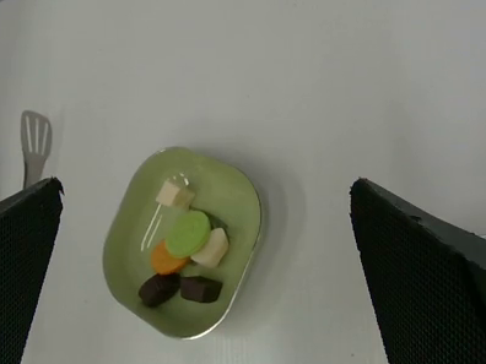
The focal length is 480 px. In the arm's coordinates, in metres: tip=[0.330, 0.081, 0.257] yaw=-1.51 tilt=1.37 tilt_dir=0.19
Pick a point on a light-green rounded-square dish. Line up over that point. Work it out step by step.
Light-green rounded-square dish: pixel (227, 196)
Where the gripper would land: (386, 282)
Error right in the picture ≈ -0.121 m
Error up in the picture ≈ 0.081 m
Picture right, in the arm's axes = (cos(yaw), sin(yaw)) = (cos(-1.51), sin(-1.51)) = (0.061, -0.998)
Picture up, in the arm's axes = (-sin(yaw), cos(yaw)) = (0.998, 0.061)
Move = error right × picture right + error up × picture up = -0.121 × (0.061, -0.998) + 0.081 × (0.998, 0.061) = (0.073, 0.126) m
Target = tip + move = (0.330, 0.081) + (0.073, 0.126) = (0.403, 0.207) m
Length of the move = √(0.073² + 0.126²) = 0.146 m
Lined up before moving (within 0.02 m)? 0.146 ≥ 0.02, so no
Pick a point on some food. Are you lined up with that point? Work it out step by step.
Food: pixel (208, 257)
Where the gripper would land: (386, 282)
Error right in the picture ≈ -0.132 m
Error up in the picture ≈ 0.026 m
Picture right, in the arm's axes = (cos(yaw), sin(yaw)) = (cos(-1.51), sin(-1.51)) = (0.061, -0.998)
Picture up, in the arm's axes = (-sin(yaw), cos(yaw)) = (0.998, 0.061)
Move = error right × picture right + error up × picture up = -0.132 × (0.061, -0.998) + 0.026 × (0.998, 0.061) = (0.018, 0.133) m
Target = tip + move = (0.330, 0.081) + (0.018, 0.133) = (0.348, 0.214) m
Length of the move = √(0.018² + 0.133²) = 0.134 m
Lined up (within 0.02 m)? 0.134 ≥ 0.02, so no
